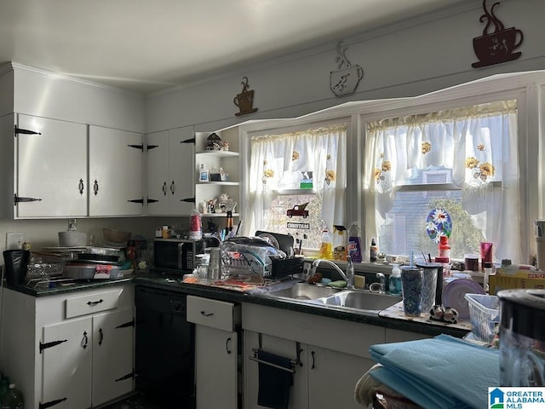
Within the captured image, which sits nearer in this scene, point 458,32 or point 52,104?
point 458,32

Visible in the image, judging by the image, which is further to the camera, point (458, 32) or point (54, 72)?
point (54, 72)

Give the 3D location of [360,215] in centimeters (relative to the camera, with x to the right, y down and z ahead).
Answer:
(60, 7, 262)

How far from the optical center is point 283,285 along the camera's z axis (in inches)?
99.2

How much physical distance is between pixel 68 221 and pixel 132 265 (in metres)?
0.65

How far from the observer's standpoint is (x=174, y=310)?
8.72 feet

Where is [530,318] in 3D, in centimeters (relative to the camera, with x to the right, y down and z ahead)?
(34, 15, 52)

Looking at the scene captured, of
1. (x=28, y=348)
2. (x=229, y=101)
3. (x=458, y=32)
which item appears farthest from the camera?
(x=229, y=101)

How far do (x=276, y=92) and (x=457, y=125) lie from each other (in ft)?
4.04

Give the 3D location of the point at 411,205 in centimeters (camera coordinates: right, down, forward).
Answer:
(89, 1, 247)

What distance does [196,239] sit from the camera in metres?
3.01

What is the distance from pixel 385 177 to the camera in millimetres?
2539

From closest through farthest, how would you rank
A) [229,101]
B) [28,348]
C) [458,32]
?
[458,32] → [28,348] → [229,101]

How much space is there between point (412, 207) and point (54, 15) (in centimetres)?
236

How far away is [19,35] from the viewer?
7.72 feet

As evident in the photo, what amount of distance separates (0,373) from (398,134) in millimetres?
3260

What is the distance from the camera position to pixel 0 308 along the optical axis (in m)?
2.91

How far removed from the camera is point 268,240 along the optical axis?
282 centimetres

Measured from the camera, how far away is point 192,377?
2.51 meters

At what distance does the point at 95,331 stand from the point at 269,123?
2012mm

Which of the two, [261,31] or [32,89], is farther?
[32,89]

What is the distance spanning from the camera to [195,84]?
10.8ft

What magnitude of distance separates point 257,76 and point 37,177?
71.0 inches
